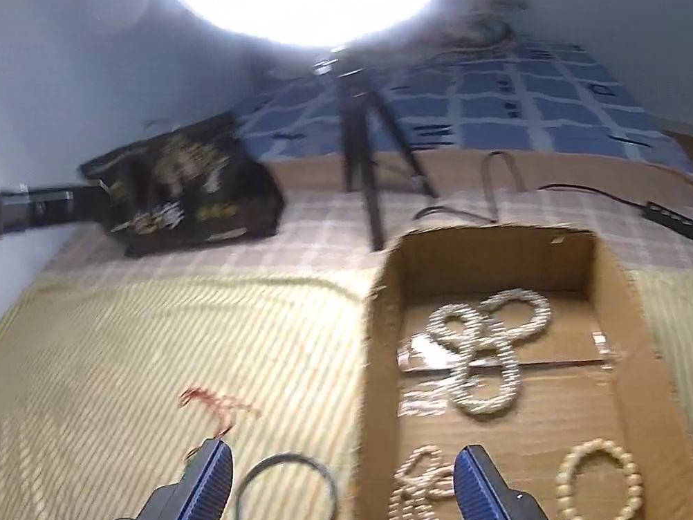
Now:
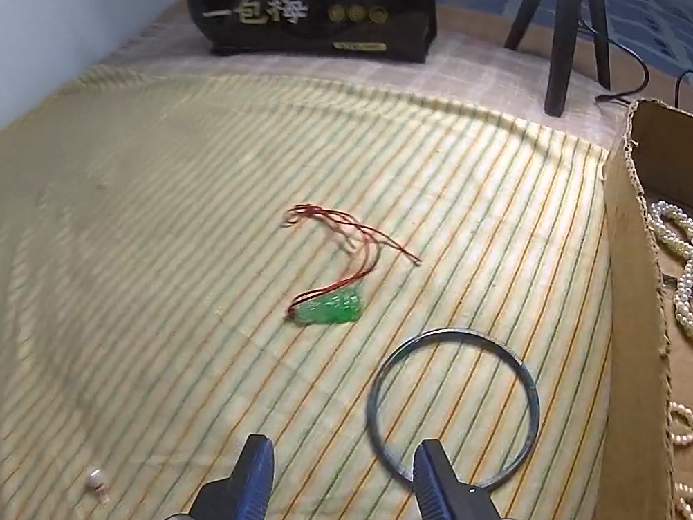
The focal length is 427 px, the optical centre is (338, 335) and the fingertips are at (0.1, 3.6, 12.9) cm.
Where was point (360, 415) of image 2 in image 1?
[231, 516]
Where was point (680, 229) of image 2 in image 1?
[462, 323]
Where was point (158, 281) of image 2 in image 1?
[114, 453]
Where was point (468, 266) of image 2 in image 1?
[292, 408]
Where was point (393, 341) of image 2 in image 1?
[246, 469]
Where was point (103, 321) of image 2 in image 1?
[86, 483]
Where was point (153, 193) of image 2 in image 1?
[101, 391]
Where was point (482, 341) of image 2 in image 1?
[299, 458]
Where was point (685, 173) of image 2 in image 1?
[466, 270]
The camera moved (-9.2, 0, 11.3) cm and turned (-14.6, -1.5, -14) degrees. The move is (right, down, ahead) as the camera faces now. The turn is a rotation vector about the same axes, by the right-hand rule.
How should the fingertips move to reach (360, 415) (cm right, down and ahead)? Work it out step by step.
Match in image 1: (231, 516)
Lens distortion: too large to triangulate
Depth: about 16.8 cm
Right of the camera = (x - centre x) * depth / focal length = (360 - 338) * 16.8 / 427 = 0.9 cm
Down from the camera = (y - centre y) * depth / focal length = (415 - 335) * 16.8 / 427 = 3.1 cm
Offset = (right, down, depth) - fingertips = (0.9, 3.1, 16.8) - (0.1, 3.6, 12.9) = (0.8, -0.5, 3.9) cm
Between the fingers? no
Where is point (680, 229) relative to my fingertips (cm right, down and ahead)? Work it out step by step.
Match in image 1: (462, 323)
Lens distortion: too large to triangulate
Depth: about 19.0 cm
Right of the camera: about 20.7 cm
Down from the camera: about -6.4 cm
Offset = (right, down, depth) - fingertips = (20.7, -6.4, 19.0) - (0.1, 3.6, 12.9) = (20.6, -10.0, 6.1) cm
Between the fingers? no
